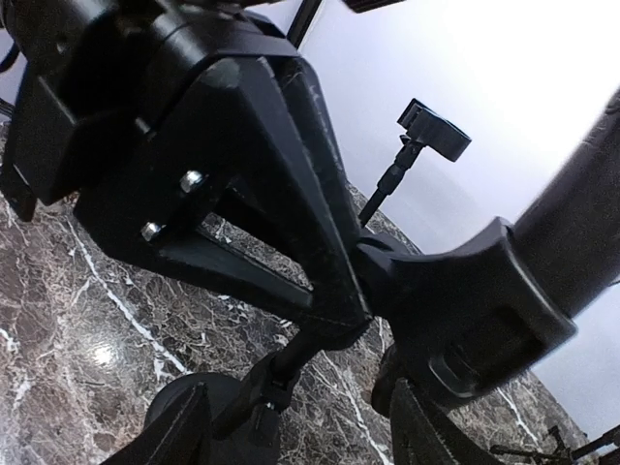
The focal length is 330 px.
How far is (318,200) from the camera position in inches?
3.07

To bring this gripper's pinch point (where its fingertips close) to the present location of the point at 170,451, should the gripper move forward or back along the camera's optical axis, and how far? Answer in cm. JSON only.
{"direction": "back", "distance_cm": 3.1}

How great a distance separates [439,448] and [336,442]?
255 mm

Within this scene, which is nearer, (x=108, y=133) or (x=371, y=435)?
(x=108, y=133)

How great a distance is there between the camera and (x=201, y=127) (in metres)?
0.063

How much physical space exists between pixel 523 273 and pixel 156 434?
93 millimetres

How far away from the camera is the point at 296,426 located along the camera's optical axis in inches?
10.52

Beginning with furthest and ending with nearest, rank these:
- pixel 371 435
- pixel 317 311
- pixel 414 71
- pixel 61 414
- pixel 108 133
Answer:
pixel 414 71, pixel 371 435, pixel 61 414, pixel 317 311, pixel 108 133

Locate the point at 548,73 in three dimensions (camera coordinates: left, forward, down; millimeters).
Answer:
(-410, 398, -265)

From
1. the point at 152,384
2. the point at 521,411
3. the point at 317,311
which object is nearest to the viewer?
the point at 317,311

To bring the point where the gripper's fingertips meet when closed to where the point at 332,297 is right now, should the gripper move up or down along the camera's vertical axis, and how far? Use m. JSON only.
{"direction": "up", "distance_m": 0.034}

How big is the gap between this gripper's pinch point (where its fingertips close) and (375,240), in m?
0.057

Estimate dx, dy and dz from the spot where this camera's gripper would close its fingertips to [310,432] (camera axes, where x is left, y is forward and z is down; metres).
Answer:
(-0.008, 0.174, 0.131)

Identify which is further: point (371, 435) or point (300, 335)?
point (371, 435)

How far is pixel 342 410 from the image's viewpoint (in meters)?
0.298

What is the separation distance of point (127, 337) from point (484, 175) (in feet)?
1.904

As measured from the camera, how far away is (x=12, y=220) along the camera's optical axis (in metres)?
0.270

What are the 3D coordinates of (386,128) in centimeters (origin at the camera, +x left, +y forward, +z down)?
(-17.0, 62.8, -21.0)

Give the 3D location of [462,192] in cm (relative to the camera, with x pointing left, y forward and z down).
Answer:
(-29.5, 55.4, -7.5)

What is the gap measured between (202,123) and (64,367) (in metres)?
0.264

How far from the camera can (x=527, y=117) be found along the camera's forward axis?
44.5 cm

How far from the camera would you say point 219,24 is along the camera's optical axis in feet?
0.213

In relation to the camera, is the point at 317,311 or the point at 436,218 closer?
the point at 317,311

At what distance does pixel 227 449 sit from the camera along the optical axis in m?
0.209

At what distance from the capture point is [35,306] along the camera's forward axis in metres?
0.229

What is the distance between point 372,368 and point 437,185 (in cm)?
37.7

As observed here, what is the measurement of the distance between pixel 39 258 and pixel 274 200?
322 millimetres
